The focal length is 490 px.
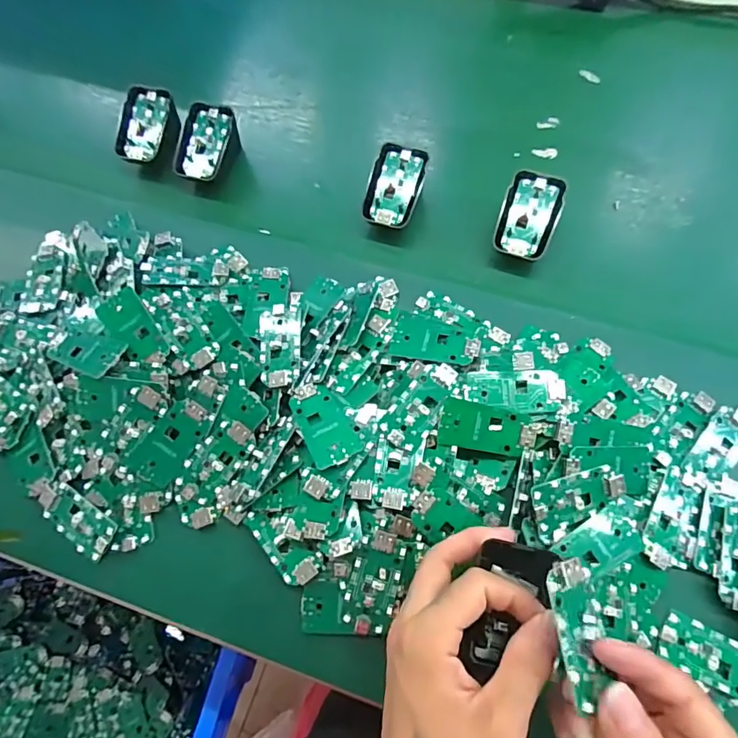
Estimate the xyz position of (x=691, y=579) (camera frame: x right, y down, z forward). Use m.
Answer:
(0.206, 0.134, 0.299)

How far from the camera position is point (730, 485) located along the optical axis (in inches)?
12.41

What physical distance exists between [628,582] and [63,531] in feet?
1.249

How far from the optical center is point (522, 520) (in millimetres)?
309

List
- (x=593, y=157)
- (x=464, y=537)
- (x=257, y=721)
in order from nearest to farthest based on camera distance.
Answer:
(x=464, y=537) < (x=593, y=157) < (x=257, y=721)

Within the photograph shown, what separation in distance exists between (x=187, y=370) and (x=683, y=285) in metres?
0.404

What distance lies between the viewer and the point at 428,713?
0.689ft

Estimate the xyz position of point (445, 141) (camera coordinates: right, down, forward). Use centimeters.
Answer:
(7.3, -21.6, 47.2)

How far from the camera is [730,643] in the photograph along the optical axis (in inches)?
11.22

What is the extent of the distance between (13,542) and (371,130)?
1.485 ft

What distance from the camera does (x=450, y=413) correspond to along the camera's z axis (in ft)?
1.064

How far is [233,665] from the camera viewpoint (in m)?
0.527

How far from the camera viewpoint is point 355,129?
0.485m

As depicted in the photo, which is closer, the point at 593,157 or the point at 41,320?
the point at 41,320

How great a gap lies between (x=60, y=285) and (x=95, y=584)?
0.776 feet

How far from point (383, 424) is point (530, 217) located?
21.1 cm

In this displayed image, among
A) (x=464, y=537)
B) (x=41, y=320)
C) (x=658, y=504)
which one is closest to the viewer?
(x=464, y=537)

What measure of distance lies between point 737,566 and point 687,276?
231mm

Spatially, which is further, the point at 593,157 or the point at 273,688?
the point at 273,688

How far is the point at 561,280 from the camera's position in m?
0.407

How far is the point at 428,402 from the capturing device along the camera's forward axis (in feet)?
1.105

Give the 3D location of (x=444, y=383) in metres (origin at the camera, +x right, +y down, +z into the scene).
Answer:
(0.052, 0.010, 0.334)

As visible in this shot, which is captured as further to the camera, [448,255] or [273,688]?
[273,688]
